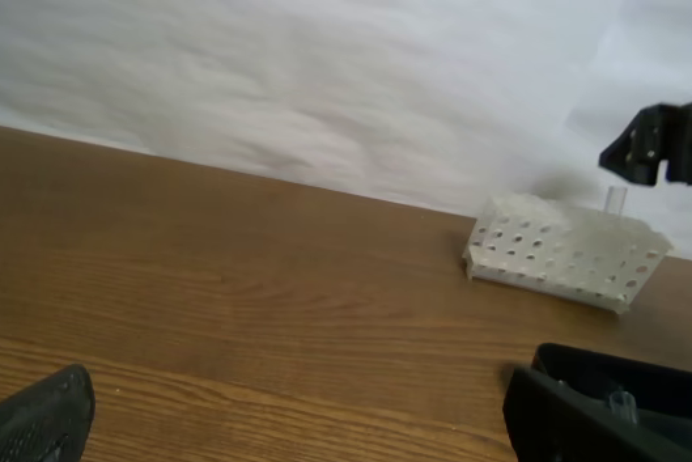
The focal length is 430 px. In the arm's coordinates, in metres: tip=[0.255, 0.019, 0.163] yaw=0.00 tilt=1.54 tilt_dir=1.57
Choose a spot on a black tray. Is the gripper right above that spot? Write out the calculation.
Black tray: pixel (670, 374)
Spot straight below the gripper: below the image
Gap right in the image: about 0.309 m
Gap up in the image: about 0.191 m
Image right, in the arm's axes = (cos(yaw), sin(yaw)) = (cos(0.00), sin(0.00)) = (1.000, 0.000)
Image up, in the arm's axes = (-sin(yaw), cos(yaw)) = (0.000, 1.000)
Move = gap right * image right + gap up * image up = 0.309 * (1.000, 0.000) + 0.191 * (0.000, 1.000) = (0.309, 0.191) m
Target = tip + move = (0.255, 0.019) + (0.309, 0.191) = (0.564, 0.210) m
Distance to move = sqrt(0.309^2 + 0.191^2) = 0.363 m
Lined up (within 0.02 m)? 0.363 >= 0.02, so no
